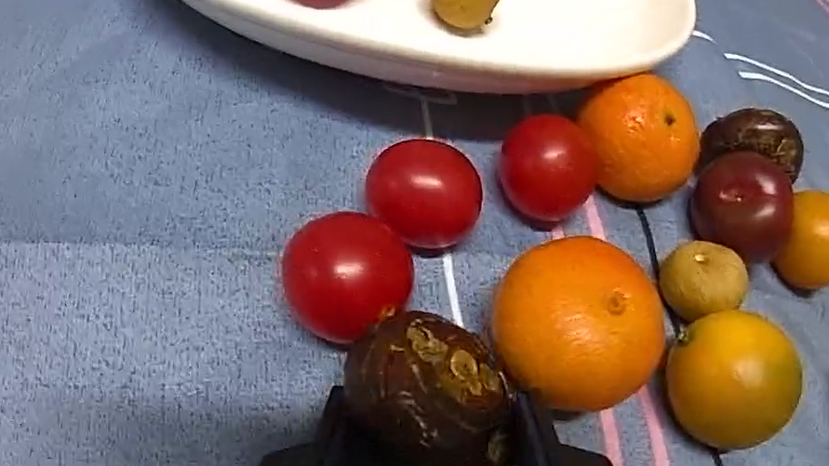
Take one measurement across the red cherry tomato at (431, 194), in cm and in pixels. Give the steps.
Physical size ≈ 3.0 cm
Edge pixels: (380, 152), (471, 228)
Size in pixels = √((471 − 380)² + (228 − 152)²) = 119 px
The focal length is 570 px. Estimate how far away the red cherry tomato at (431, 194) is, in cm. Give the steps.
Depth = focal length × physical size / size in pixels = 570 × 3.0 / 119 = 14.4 cm
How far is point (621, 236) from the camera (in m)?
0.177
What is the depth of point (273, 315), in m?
0.135
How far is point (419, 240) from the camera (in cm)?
14.6
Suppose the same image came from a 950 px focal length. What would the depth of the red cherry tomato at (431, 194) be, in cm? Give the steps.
Depth = focal length × physical size / size in pixels = 950 × 3.0 / 119 = 23.9 cm
